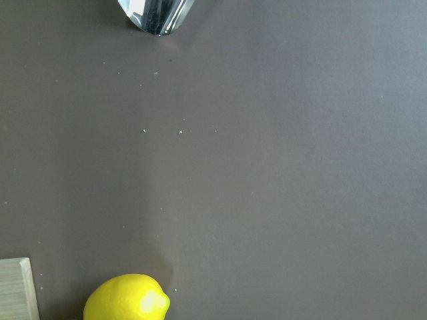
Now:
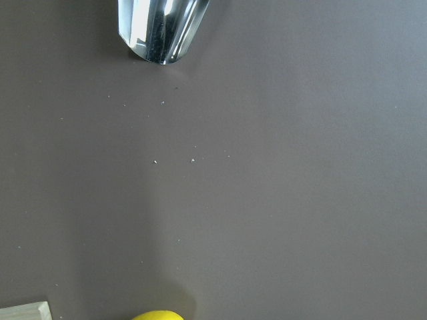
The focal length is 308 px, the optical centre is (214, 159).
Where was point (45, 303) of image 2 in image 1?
[27, 259]
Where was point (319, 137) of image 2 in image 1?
[305, 120]
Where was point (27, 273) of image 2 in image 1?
[12, 228]
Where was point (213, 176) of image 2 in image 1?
[199, 149]
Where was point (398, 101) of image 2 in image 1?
[384, 91]
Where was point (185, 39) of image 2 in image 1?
[179, 14]
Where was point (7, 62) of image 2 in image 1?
[7, 21]
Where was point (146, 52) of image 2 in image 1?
[143, 22]
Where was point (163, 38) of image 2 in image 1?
[159, 11]
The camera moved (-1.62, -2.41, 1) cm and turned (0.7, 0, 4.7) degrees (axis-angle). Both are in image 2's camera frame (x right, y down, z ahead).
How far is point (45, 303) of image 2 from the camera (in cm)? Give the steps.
Same point in image 1: (27, 259)
Lens distortion: small
Corrected for the turn = (27, 259) rotated by (-0.7, 0, -4.7) degrees = (35, 278)
Shift in y = 278 - 303 = -25 px
Pixels from centre = 278 - 159 = 119 px
Depth = (focal length × move down - pixels from centre × move ahead) / shift = (308 × (-2.41) - 119 × 1) / (-25) = (-742.28 - 119) / (-25) = -861.28 / (-25) = 34.5 cm
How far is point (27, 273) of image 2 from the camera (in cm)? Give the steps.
Same point in image 1: (12, 228)
Lens distortion: small
Corrected for the turn = (12, 228) rotated by (-0.7, 0, -4.7) degrees = (18, 248)
Shift in y = 248 - 273 = -25 px
Pixels from centre = 248 - 159 = 89 px
Depth = (focal length × move down - pixels from centre × move ahead) / shift = (308 × (-2.41) - 89 × 1) / (-25) = (-742.28 - 89) / (-25) = -831.28 / (-25) = 33.3 cm
